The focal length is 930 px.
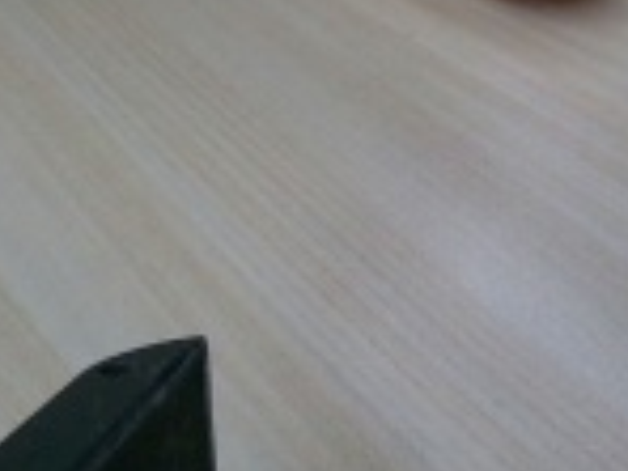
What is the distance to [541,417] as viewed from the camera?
13.8cm

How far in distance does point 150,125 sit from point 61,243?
3.2 centimetres

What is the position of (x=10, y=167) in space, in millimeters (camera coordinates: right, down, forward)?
(-59, -13, 201)

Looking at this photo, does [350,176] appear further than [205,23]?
No

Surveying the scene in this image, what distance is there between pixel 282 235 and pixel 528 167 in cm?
4.7

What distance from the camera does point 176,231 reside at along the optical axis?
0.180 m

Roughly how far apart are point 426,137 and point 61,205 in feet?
0.236

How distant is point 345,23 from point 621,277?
0.289 feet

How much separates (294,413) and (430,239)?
0.040 meters

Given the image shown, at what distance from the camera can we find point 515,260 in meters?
0.157

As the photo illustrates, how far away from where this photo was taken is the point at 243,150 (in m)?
0.188

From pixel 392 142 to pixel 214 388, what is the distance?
59mm

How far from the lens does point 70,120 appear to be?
8.10 inches

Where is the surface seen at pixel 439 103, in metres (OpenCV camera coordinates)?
(0.025, -0.026, 0.184)

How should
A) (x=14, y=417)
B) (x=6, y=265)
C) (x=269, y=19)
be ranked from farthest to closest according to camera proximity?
(x=269, y=19)
(x=6, y=265)
(x=14, y=417)

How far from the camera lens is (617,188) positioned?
16.1 centimetres

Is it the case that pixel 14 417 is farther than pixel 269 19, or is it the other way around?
pixel 269 19

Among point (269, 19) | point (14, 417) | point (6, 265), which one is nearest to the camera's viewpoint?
point (14, 417)

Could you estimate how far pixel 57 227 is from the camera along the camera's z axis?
7.39 inches

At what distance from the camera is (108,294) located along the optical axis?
0.174 meters

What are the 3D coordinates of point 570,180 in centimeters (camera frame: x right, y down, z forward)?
(4.7, -1.0, 16.5)

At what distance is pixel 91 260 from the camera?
0.180 meters
